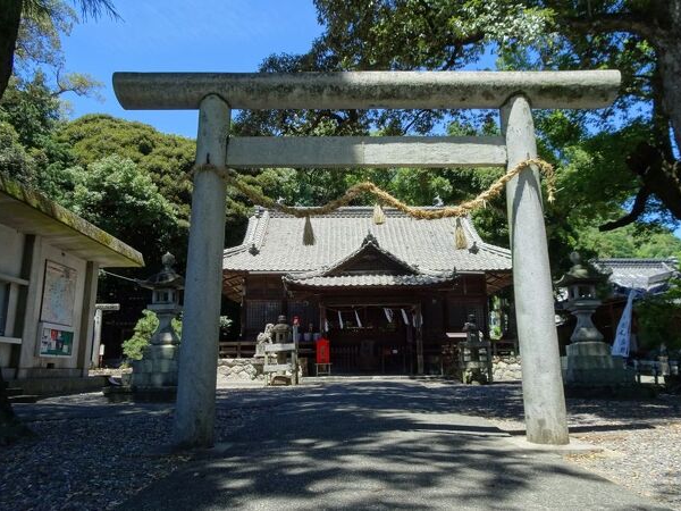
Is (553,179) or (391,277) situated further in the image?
(391,277)

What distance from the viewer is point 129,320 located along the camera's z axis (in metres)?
27.2

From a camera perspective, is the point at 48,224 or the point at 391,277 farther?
the point at 391,277

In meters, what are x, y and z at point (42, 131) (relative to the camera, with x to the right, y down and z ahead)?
(-13.12, -5.48, 22.59)

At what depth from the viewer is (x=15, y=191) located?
329 inches

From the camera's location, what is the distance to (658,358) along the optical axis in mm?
13883

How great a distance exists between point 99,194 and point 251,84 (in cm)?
2047

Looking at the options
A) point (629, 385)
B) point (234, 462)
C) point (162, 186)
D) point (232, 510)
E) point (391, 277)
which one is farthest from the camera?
point (162, 186)

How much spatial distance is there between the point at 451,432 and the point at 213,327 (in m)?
2.62

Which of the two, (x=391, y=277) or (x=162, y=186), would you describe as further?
(x=162, y=186)

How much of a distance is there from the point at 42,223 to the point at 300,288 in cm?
917

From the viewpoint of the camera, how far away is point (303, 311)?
778 inches

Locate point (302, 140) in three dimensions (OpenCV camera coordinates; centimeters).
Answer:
(-37, -112, 495)

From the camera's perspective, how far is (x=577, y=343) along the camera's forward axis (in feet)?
30.5

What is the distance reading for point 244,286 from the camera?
2001cm

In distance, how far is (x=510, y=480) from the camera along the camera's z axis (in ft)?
10.9

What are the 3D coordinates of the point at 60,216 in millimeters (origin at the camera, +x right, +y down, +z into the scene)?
(-5345, -748, 9792)

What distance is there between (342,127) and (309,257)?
12.1 meters

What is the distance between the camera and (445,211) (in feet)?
17.2

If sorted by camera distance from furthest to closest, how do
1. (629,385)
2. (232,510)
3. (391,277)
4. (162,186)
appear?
(162,186) > (391,277) > (629,385) > (232,510)

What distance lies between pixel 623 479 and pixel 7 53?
651 cm

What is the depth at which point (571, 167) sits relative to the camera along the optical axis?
1691cm

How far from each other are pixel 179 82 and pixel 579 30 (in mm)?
6023
